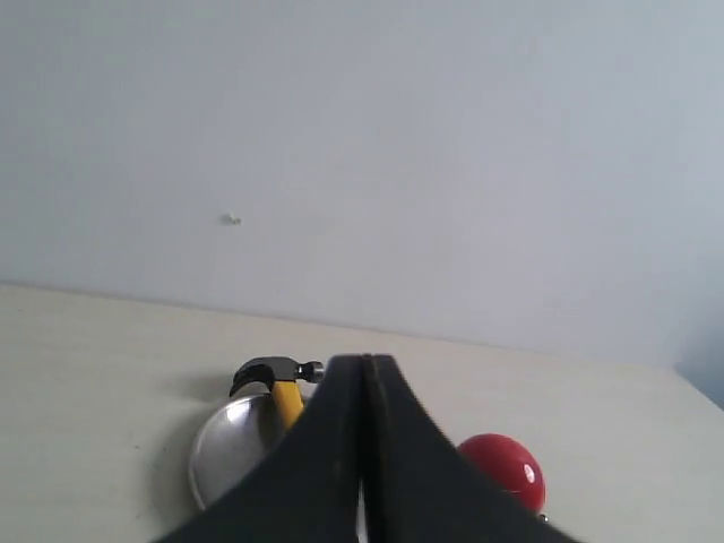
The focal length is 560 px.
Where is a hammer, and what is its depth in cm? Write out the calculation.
Location: (279, 372)
Opposite edges: (245, 363), (300, 393)
Span in pixels = √((300 - 245)² + (393 - 363)²) = 63 px
Actual span ≈ 6.7 cm
Depth = focal length × actual span / span in pixels = 560 × 6.7 / 63 = 59.6 cm
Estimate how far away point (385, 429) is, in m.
0.085
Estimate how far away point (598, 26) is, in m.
0.693
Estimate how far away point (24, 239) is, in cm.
61.2
